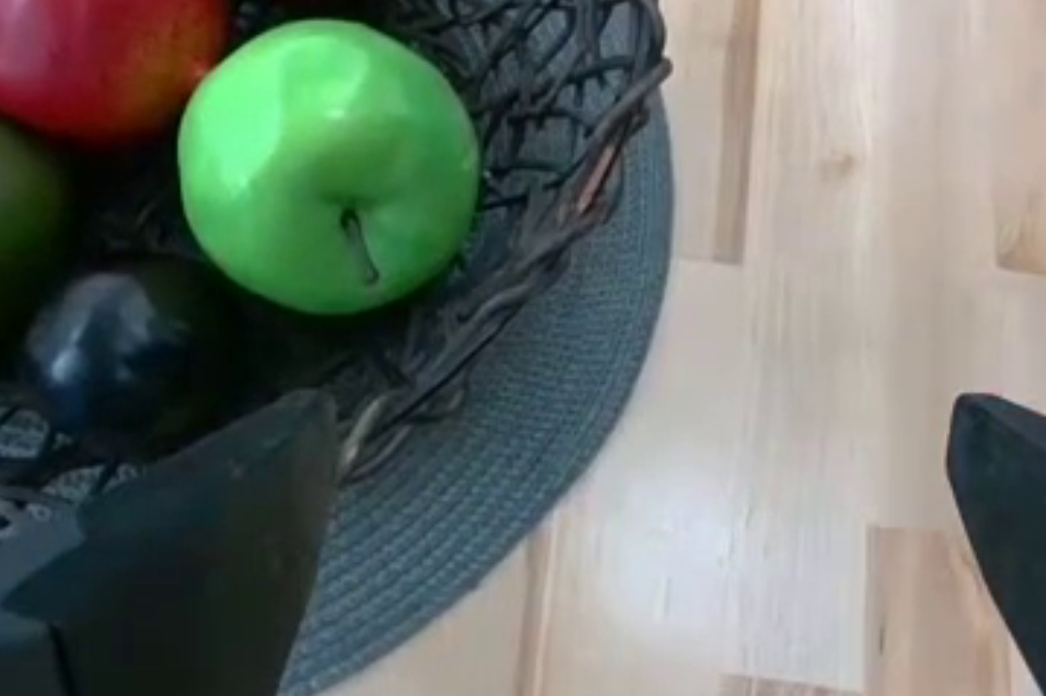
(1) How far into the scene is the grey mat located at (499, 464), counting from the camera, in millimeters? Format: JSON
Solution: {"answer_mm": 299}
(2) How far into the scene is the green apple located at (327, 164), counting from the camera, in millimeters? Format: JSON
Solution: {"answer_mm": 236}
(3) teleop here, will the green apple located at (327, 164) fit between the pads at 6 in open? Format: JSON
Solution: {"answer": true}
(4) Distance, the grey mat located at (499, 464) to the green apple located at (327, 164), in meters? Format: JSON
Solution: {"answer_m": 0.12}
